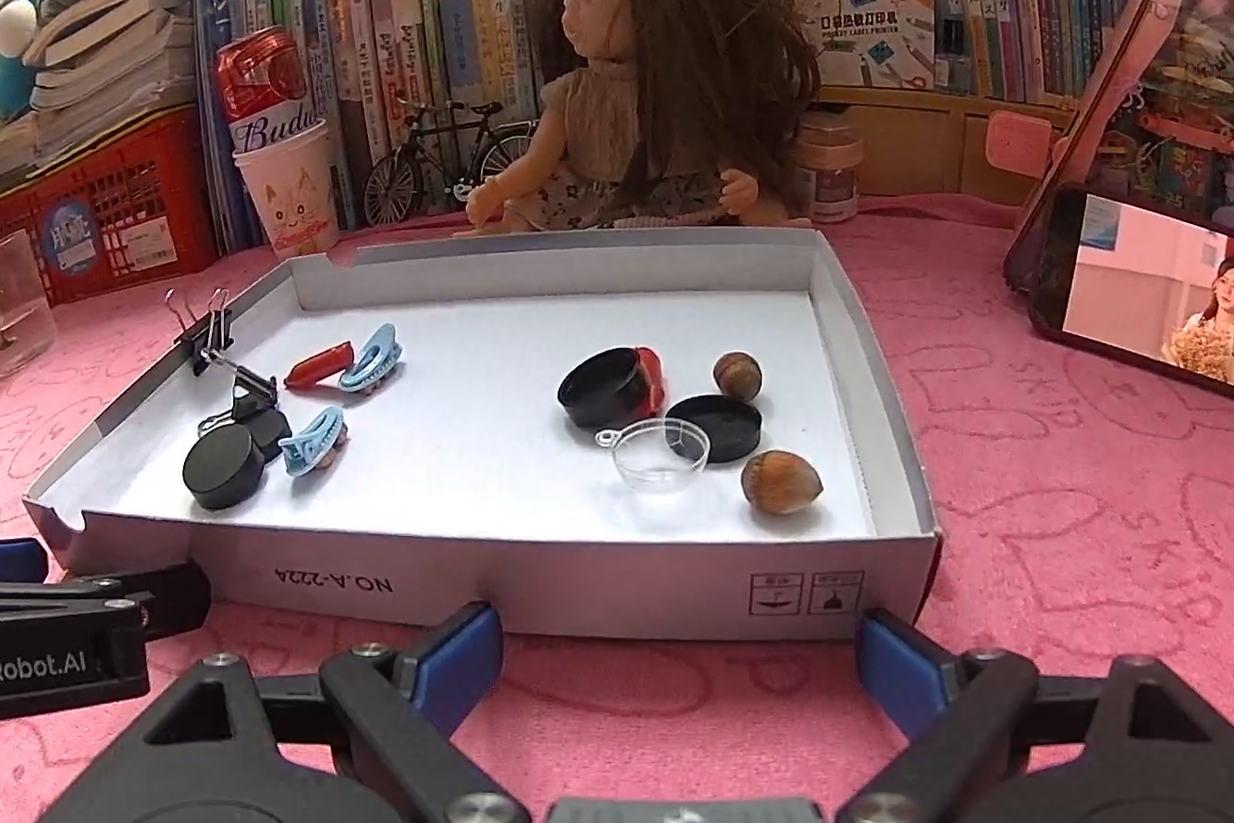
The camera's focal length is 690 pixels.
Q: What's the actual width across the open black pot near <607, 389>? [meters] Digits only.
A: 0.037
